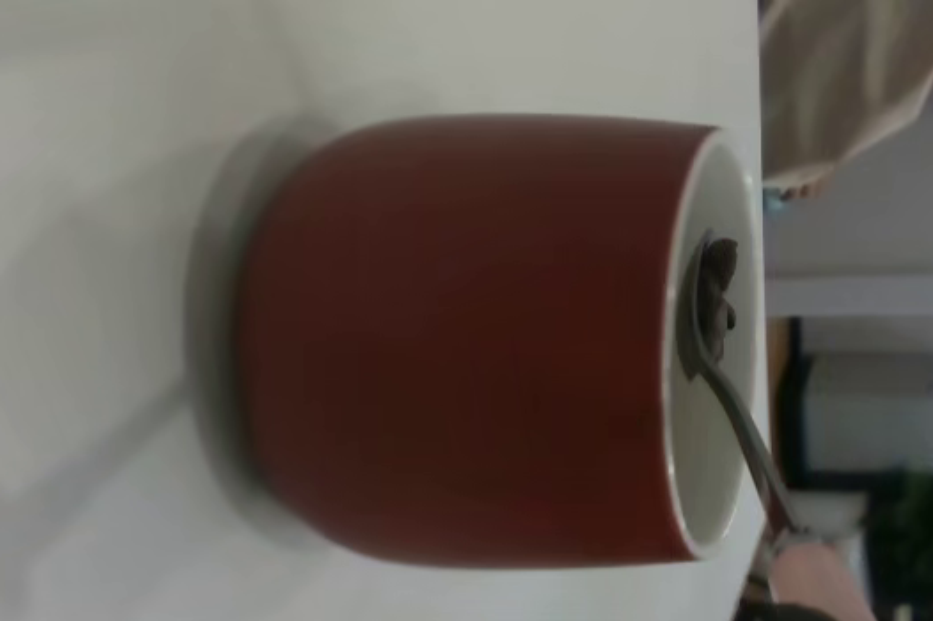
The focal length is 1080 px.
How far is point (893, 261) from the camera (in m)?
1.791
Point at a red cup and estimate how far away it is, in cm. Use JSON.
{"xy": [456, 339], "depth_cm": 18.2}
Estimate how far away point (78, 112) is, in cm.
18.2
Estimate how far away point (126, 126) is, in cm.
19.2
